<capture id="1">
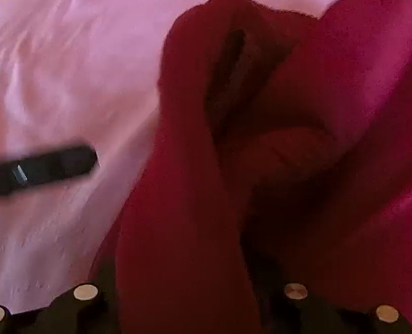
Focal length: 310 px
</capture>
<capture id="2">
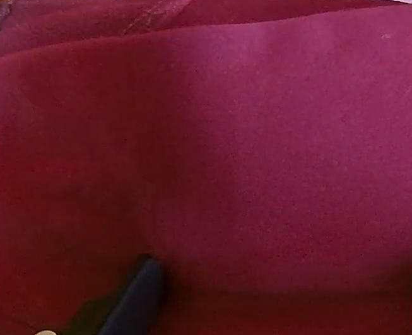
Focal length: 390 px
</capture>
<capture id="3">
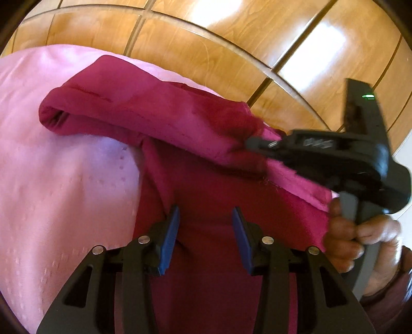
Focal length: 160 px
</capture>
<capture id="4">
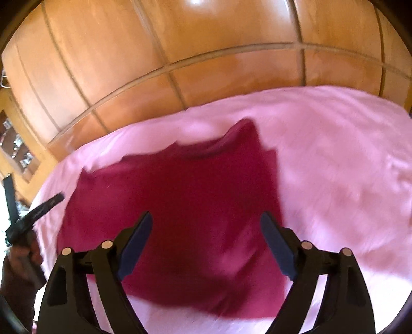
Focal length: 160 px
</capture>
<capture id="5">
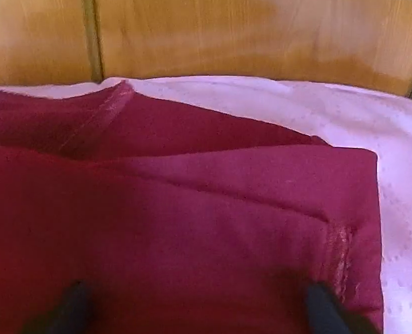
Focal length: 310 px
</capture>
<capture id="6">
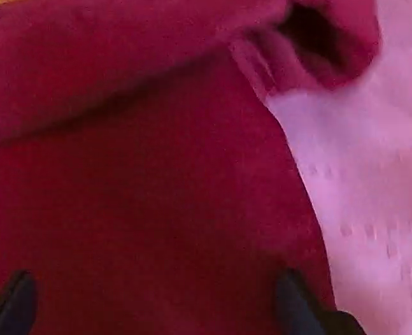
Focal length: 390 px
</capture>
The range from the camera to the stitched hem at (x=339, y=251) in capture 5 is twelve centimetres.
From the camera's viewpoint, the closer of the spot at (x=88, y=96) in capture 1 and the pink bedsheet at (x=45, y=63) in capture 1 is the spot at (x=88, y=96) in capture 1.
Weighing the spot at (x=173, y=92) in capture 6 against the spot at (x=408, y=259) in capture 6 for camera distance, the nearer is the spot at (x=408, y=259) in capture 6.
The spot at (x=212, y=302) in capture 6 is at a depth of twelve centimetres.
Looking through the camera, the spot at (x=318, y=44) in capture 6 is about sixteen centimetres away.
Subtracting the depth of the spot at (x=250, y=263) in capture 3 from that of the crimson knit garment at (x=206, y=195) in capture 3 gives nine centimetres.
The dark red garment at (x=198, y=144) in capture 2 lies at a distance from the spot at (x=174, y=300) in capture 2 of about five centimetres.
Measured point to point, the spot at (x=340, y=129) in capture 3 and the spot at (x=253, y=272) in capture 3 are sixty-six centimetres apart.
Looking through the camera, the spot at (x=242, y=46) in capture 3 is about thirty centimetres away.
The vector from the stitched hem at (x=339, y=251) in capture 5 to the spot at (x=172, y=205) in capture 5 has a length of seven centimetres.
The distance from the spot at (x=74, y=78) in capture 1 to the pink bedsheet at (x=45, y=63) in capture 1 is seven centimetres.
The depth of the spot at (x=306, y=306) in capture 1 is eight centimetres.
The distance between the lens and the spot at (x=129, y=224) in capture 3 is eleven centimetres.
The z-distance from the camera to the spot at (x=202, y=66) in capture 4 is thirty-six centimetres.
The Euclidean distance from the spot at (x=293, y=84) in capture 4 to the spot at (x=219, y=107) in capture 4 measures twenty-three centimetres.
